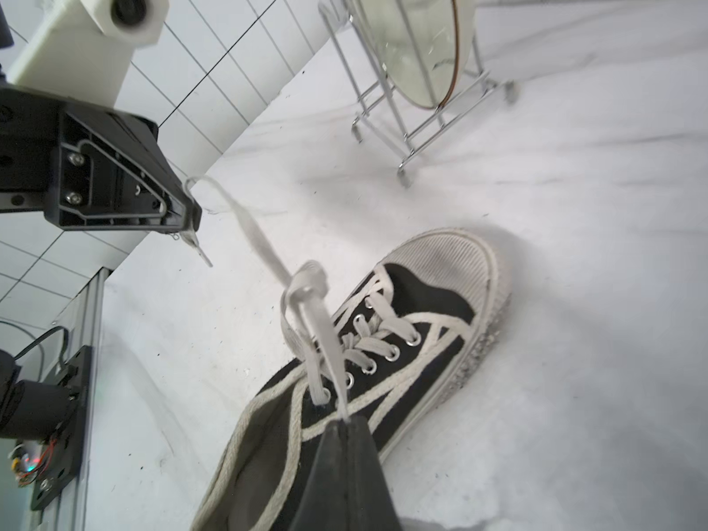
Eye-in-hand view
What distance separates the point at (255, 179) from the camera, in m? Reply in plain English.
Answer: The estimated depth of the point at (255, 179) from the camera is 0.465 m.
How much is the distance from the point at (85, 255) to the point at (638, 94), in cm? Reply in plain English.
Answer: A straight line from the point at (85, 255) to the point at (638, 94) would be 83.7 cm long.
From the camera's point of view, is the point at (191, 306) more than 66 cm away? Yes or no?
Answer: No.
